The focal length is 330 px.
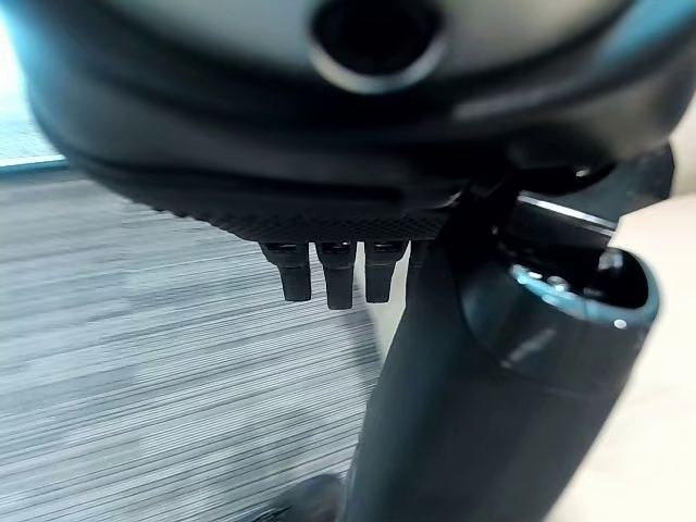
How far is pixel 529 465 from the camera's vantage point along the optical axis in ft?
0.241

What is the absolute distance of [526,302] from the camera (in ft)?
0.191

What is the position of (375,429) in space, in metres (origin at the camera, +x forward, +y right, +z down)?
(0.094, 0.004, 0.044)

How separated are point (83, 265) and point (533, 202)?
789 millimetres

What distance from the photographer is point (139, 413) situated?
55.0cm

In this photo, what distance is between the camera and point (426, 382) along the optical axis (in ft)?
0.249

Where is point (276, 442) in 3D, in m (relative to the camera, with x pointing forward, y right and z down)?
(0.569, -0.149, 0.291)

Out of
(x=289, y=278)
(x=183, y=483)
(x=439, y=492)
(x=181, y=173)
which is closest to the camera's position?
(x=181, y=173)

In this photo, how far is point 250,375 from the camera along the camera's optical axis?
0.602 m

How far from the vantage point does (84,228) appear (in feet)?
2.113

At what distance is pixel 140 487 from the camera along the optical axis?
51.0 centimetres

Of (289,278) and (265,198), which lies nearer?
(265,198)

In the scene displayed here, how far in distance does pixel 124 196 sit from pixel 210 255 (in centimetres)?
65.5

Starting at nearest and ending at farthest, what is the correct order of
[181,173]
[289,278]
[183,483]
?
[181,173] < [289,278] < [183,483]

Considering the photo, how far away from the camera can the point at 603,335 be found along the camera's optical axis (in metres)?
0.056

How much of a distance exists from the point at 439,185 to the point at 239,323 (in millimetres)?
631

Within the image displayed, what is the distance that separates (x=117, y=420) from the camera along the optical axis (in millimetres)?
542

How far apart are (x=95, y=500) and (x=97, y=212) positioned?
51.1 centimetres

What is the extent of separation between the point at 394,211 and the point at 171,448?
64.0 cm

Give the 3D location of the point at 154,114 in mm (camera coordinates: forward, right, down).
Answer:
(54, -34, -26)

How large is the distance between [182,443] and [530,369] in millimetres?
643

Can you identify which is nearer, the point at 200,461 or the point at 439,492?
the point at 439,492

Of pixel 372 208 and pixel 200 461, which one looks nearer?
pixel 372 208
